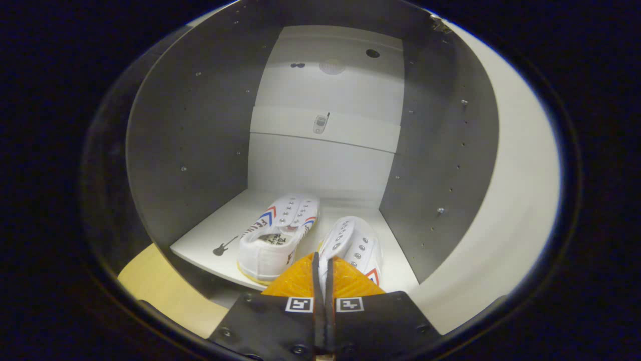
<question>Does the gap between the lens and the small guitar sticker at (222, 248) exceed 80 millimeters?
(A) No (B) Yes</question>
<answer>(B)</answer>
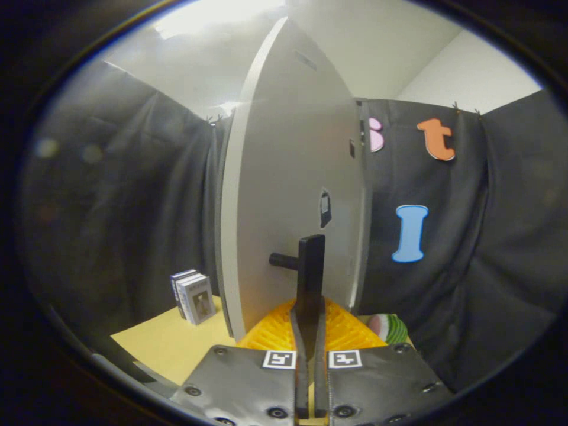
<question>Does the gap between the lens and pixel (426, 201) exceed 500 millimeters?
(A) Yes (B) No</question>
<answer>(A)</answer>
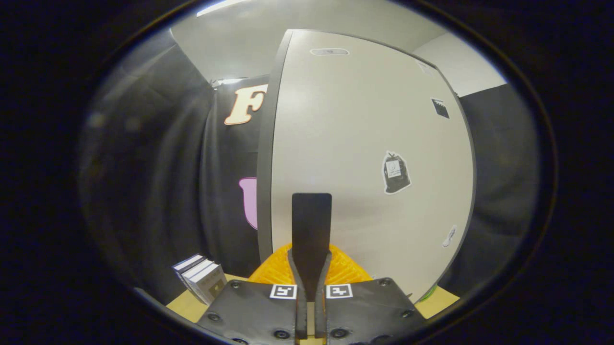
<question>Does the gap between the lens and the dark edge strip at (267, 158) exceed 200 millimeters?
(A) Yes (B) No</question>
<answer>(B)</answer>
